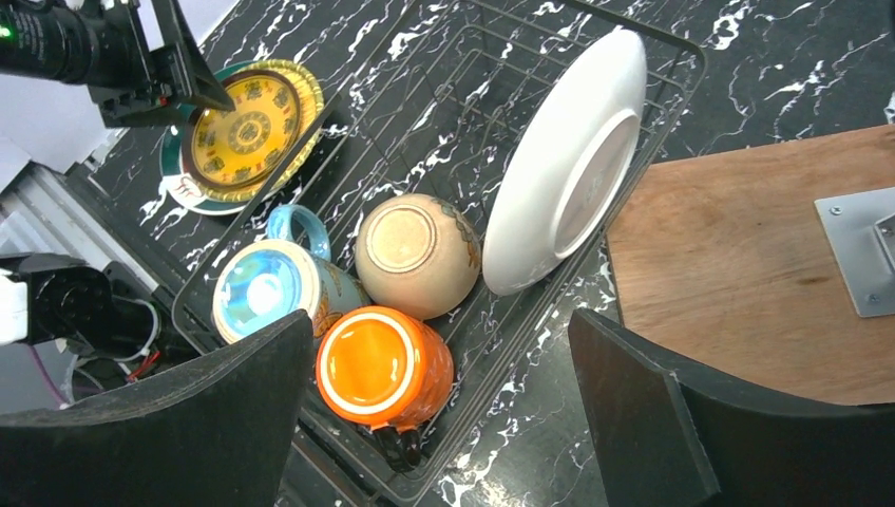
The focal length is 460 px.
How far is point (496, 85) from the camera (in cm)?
49.5
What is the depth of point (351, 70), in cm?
54.3
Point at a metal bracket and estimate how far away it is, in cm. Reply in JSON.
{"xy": [859, 213], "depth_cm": 36.6}
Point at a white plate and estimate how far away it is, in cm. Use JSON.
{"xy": [570, 163], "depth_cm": 26.9}
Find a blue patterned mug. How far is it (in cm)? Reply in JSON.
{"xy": [281, 279], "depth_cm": 32.1}
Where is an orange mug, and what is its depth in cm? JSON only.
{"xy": [383, 356], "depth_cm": 32.0}
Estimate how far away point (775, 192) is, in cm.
38.8
